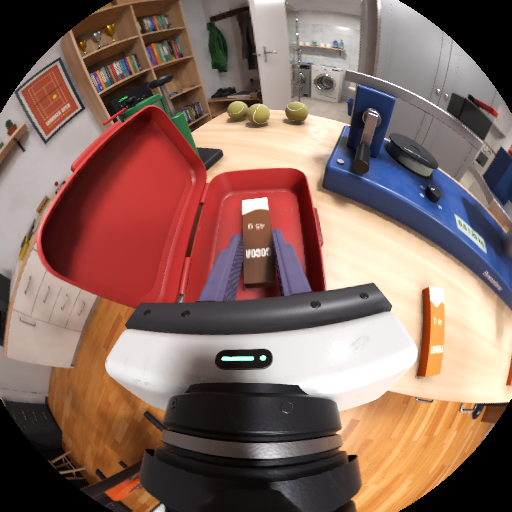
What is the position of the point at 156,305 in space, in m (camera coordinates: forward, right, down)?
(0.081, -0.053, 0.026)

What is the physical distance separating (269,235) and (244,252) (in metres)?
0.04

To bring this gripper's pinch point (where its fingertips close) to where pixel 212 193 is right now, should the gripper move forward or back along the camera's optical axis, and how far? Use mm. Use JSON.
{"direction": "forward", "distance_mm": 30}

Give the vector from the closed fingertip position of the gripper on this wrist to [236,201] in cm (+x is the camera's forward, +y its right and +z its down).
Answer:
(5.5, -3.2, -6.6)

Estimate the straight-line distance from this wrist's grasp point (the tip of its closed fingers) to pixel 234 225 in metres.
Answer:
0.05

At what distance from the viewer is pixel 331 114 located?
210.5 cm

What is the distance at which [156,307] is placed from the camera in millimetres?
80

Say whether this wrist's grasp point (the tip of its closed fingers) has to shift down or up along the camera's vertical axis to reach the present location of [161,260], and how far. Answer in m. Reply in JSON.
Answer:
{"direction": "down", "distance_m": 0.023}

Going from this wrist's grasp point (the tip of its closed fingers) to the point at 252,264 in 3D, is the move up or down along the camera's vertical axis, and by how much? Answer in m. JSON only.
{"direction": "down", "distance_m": 0.027}

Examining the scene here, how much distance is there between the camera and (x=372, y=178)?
200 millimetres

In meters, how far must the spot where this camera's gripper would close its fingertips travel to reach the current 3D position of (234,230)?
0.05

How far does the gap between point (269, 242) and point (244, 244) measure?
2.9 centimetres

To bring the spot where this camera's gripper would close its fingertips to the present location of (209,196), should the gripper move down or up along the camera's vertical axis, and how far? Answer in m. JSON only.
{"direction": "up", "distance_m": 0.064}

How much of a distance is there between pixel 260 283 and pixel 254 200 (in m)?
0.12

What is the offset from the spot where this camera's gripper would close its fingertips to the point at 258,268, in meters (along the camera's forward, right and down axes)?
(-0.020, 0.001, 0.031)

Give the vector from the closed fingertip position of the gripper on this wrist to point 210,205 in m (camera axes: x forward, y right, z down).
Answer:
(0.023, -0.064, -0.052)

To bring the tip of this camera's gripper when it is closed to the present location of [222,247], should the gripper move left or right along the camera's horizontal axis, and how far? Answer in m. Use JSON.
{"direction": "left", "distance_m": 0.045}

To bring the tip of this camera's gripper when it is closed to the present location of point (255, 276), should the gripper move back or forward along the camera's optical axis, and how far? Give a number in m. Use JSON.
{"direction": "back", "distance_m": 0.023}

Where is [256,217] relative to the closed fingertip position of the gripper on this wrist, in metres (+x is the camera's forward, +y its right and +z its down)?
(0.011, -0.001, -0.031)

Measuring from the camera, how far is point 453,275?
163mm
